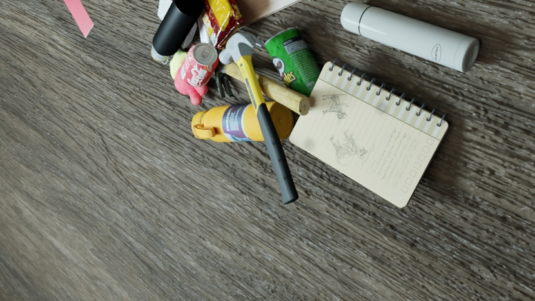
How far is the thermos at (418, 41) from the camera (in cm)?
92.5
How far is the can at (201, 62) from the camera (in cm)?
121.8
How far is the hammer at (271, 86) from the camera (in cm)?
111.2
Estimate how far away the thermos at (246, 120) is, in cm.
118.9
